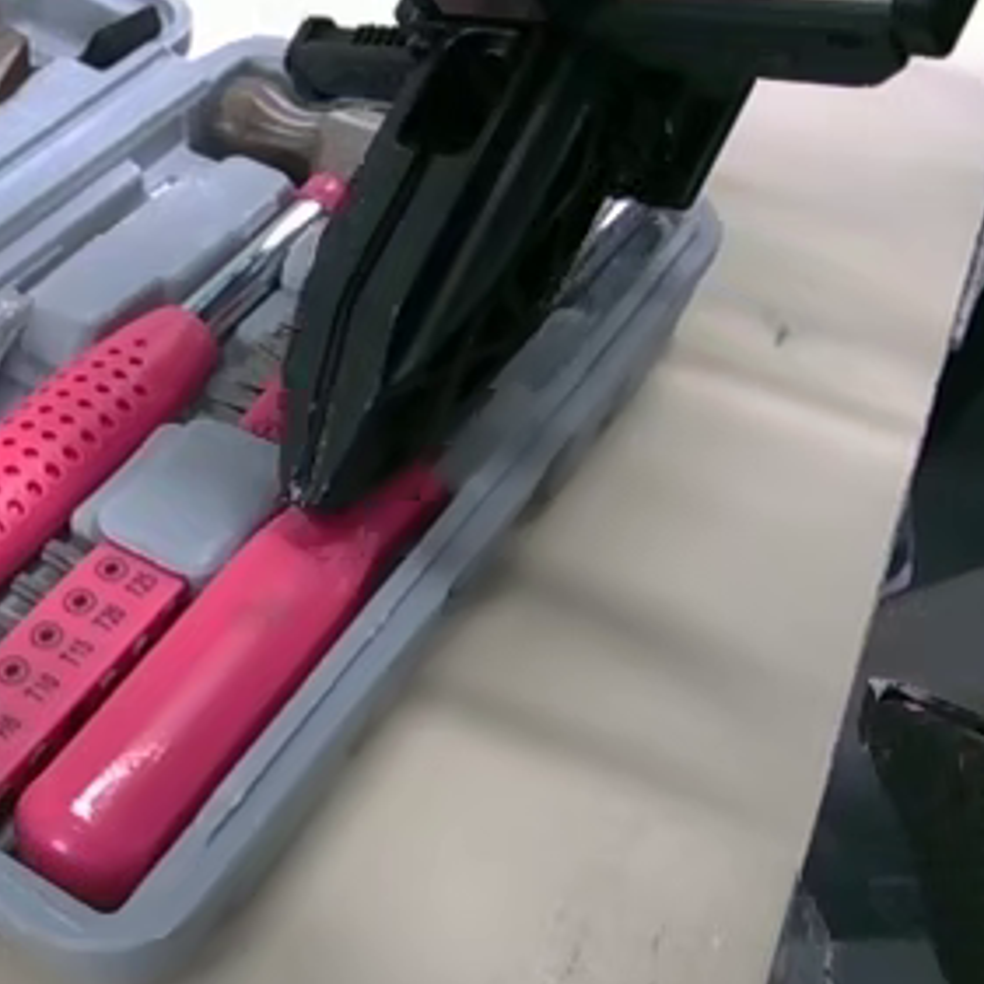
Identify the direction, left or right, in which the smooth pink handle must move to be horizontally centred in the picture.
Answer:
right
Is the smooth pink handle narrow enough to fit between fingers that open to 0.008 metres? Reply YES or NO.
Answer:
NO.
